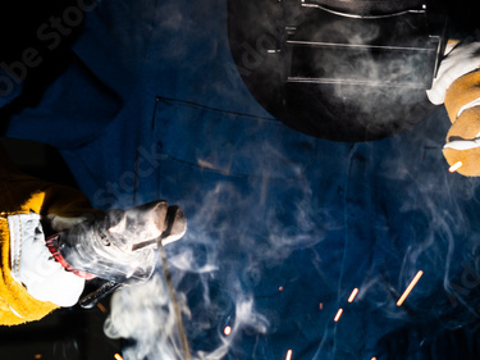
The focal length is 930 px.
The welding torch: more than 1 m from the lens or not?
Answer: no
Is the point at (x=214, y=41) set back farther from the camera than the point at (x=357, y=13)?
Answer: yes
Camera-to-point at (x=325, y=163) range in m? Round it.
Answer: 1.14
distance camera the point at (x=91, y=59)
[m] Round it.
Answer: 1.12
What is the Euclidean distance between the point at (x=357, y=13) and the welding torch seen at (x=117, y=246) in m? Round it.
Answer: 0.34
